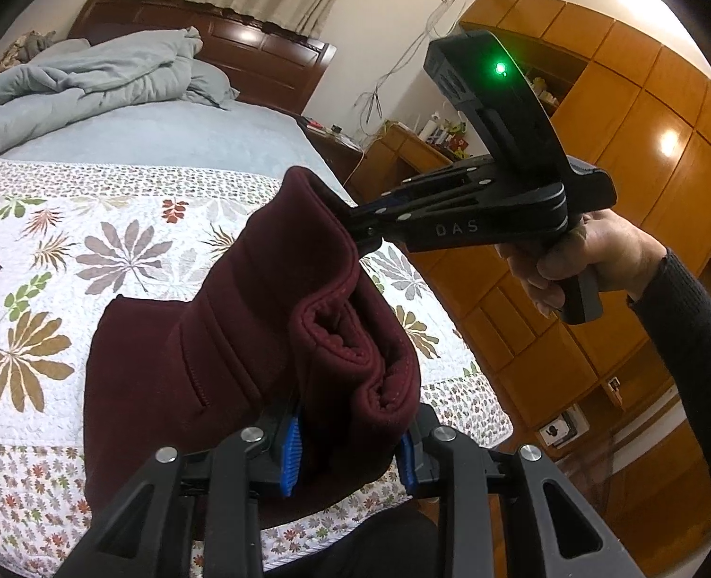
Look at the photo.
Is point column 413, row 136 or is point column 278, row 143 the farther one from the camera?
point column 413, row 136
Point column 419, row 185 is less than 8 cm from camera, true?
no
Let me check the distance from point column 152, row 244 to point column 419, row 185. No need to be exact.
40 cm
